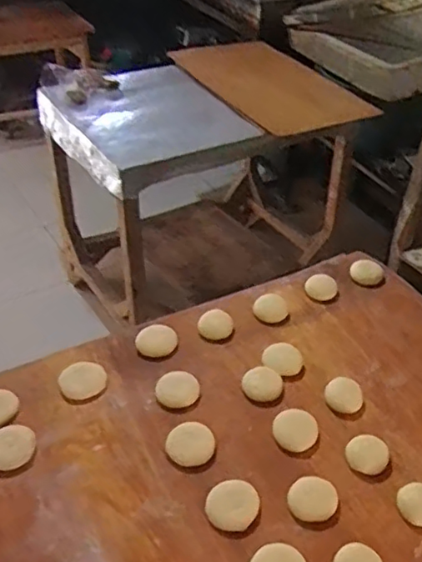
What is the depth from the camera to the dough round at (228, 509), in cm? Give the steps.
Opposite edges: (204, 507), (260, 506)
Actual size parallel to the image plane ≈ 5.3 cm
Apparent size = sqrt((260 - 204)^2 + (507 - 506)^2) = 56 px
Focal length ≈ 590 px
Depth = focal length * actual size / apparent size = 590 * 5.3 / 56 = 55.8 cm
